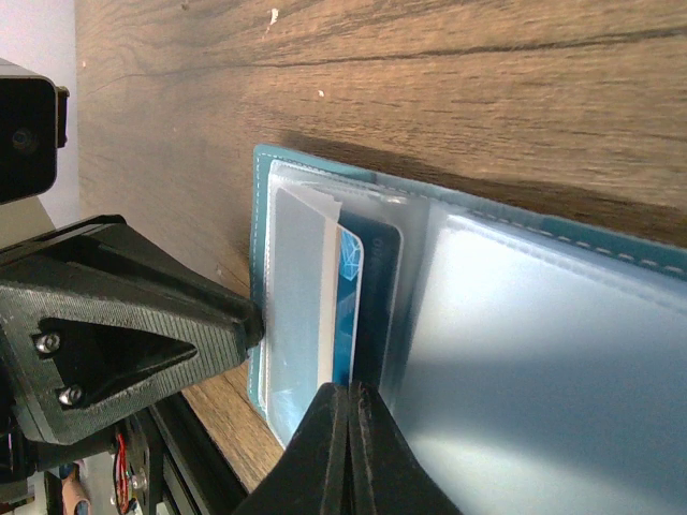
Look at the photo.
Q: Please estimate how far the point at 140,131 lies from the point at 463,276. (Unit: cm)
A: about 27.8 centimetres
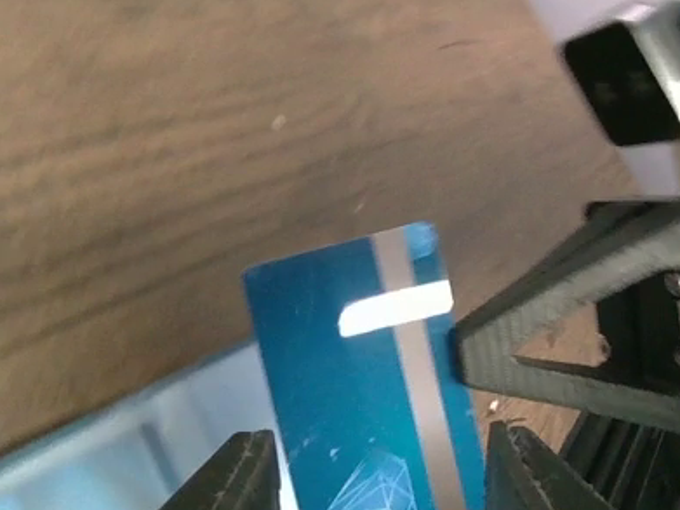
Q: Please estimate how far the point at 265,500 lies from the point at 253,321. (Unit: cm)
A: about 9.2 centimetres
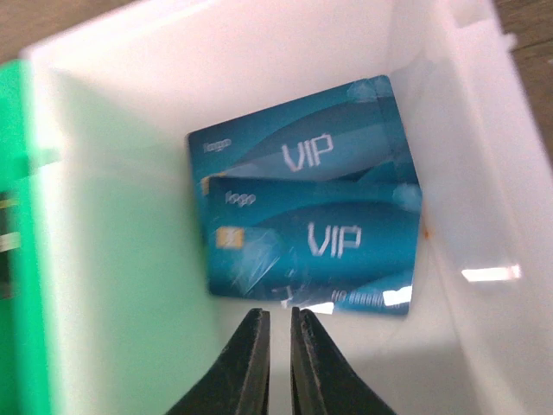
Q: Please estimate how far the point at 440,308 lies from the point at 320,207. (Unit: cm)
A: about 6.1 centimetres
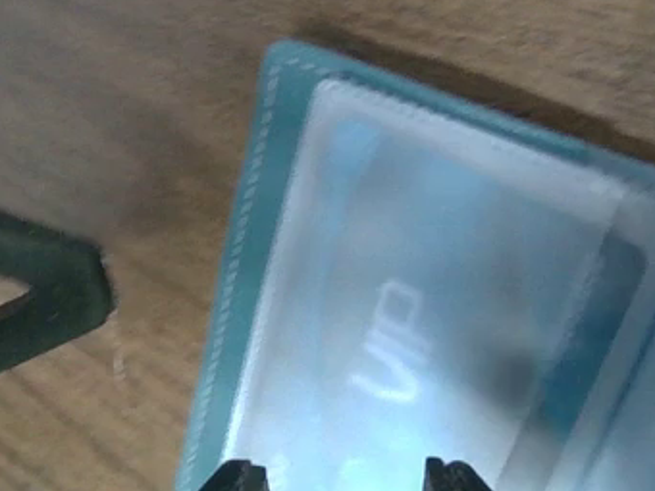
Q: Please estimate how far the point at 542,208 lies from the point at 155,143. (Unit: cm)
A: about 9.1 centimetres
